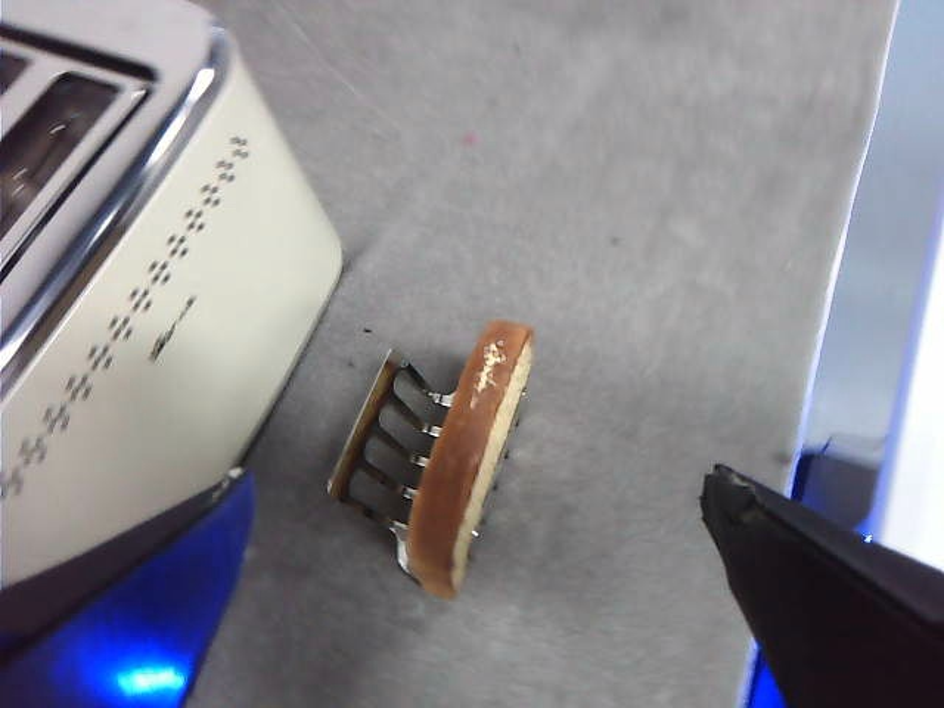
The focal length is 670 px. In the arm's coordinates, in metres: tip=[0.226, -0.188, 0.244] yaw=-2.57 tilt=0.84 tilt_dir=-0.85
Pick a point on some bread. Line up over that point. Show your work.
Bread: at (468, 456)
Where the gripper would land: (566, 617)
Offset right in the image ≈ -0.024 m
Offset up in the image ≈ 0.043 m
Image right, in the arm's axes = (cos(yaw), sin(yaw)) = (cos(-2.57), sin(-2.57)) = (-0.841, -0.541)
Image up, in the arm's axes = (-sin(yaw), cos(yaw)) = (0.541, -0.841)
Move = offset right * image right + offset up * image up = -0.024 * (-0.841, -0.541) + 0.043 * (0.541, -0.841) = (0.043, -0.023) m
Goal = tip + move = (0.226, -0.188) + (0.043, -0.023) = (0.269, -0.211) m
Distance to move = sqrt(0.043^2 + (-0.023)^2) = 0.049 m
Lined up already (within 0.02 m)? 0.049 >= 0.02, so no
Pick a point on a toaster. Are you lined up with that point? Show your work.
Toaster: at (132, 339)
Where the gripper would land: (566, 617)
Offset right in the image ≈ -0.161 m
Offset up in the image ≈ 0.096 m
Image right, in the arm's axes = (cos(yaw), sin(yaw)) = (cos(-2.57), sin(-2.57)) = (-0.841, -0.541)
Image up, in the arm's axes = (-sin(yaw), cos(yaw)) = (0.541, -0.841)
Move = offset right * image right + offset up * image up = -0.161 * (-0.841, -0.541) + 0.096 * (0.541, -0.841) = (0.187, 0.006) m
Goal = tip + move = (0.226, -0.188) + (0.187, 0.006) = (0.413, -0.182) m
Distance to move = sqrt(0.187^2 + 0.006^2) = 0.187 m
Lined up (within 0.02 m)? 0.187 >= 0.02, so no
